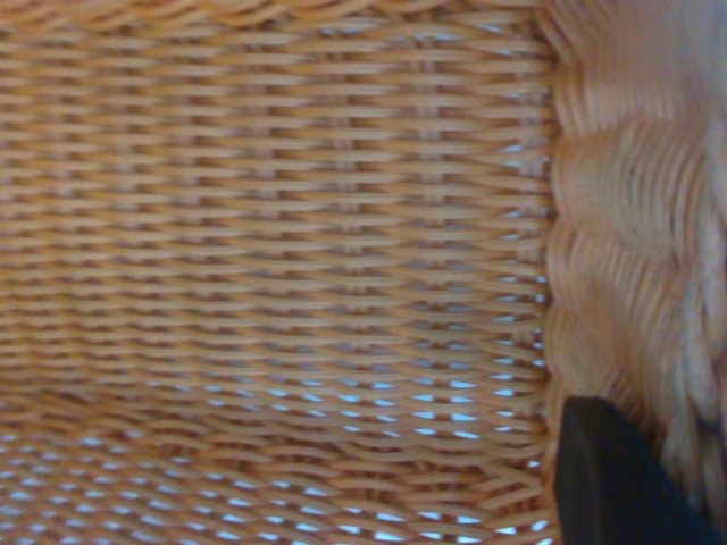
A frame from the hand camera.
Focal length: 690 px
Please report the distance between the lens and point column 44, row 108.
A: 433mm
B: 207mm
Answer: B
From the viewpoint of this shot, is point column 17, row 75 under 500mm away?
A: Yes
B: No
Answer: A
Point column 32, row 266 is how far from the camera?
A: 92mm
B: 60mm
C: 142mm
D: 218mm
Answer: D
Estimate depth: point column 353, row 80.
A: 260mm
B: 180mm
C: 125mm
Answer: B
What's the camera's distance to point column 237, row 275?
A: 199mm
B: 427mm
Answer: A
